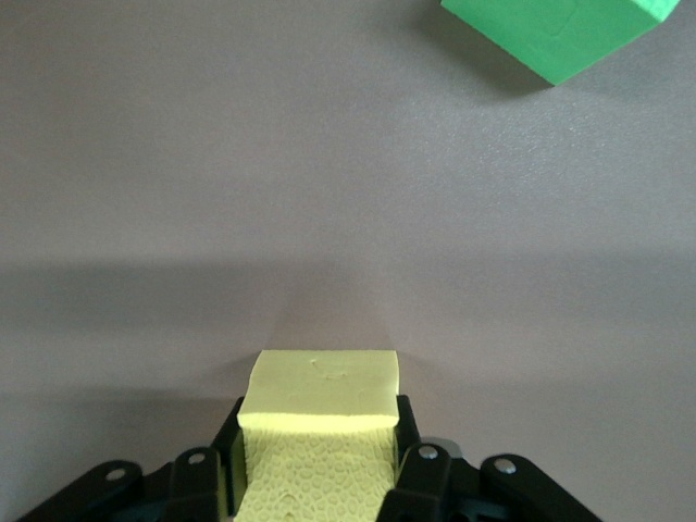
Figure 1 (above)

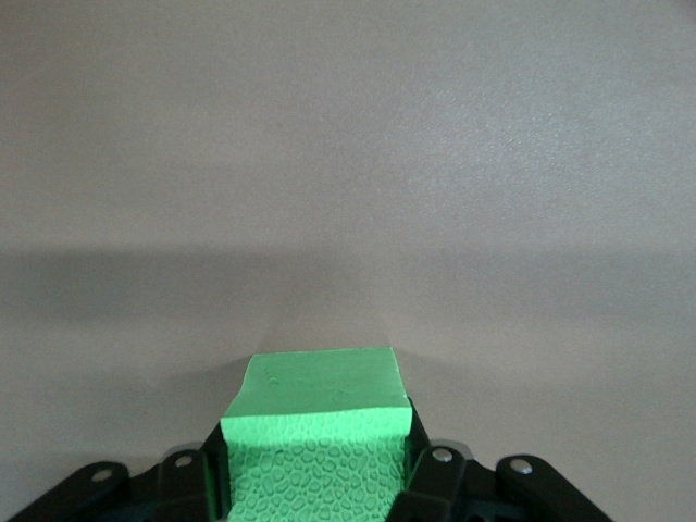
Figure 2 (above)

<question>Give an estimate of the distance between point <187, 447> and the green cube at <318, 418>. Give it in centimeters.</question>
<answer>9.1 centimetres.</answer>
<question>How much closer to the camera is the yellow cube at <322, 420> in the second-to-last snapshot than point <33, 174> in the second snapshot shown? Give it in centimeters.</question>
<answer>4.1 centimetres.</answer>
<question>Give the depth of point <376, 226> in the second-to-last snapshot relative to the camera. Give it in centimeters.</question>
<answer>18.3 centimetres.</answer>
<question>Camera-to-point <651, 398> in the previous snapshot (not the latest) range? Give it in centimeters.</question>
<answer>19.3 centimetres.</answer>
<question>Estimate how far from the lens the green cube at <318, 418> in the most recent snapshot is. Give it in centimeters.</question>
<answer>12.5 centimetres.</answer>
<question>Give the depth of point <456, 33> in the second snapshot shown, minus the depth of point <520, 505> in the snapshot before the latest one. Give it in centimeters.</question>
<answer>7.4 centimetres.</answer>
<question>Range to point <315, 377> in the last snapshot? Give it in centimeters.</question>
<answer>15.2 centimetres.</answer>
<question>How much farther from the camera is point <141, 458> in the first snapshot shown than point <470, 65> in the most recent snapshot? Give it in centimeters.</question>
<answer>2.6 centimetres.</answer>
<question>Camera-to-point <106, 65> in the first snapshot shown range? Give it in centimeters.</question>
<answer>17.4 centimetres.</answer>
